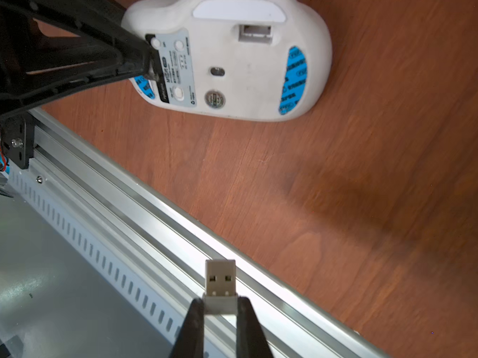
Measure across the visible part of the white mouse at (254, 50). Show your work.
Physical size ≈ 9.0 cm
Opposite edges: (155, 47), (332, 54)
Size in pixels = √((332 − 155)² + (54 − 47)²) = 177 px
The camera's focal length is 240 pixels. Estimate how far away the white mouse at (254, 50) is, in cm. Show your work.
Depth = focal length × physical size ÷ size in pixels = 240 × 9.0 ÷ 177 = 12.2 cm
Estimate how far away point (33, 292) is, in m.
0.380
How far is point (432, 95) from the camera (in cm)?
11.7
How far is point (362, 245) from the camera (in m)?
0.144
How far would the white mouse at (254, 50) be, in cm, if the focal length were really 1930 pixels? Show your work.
Depth = focal length × physical size ÷ size in pixels = 1930 × 9.0 ÷ 177 = 98.1 cm
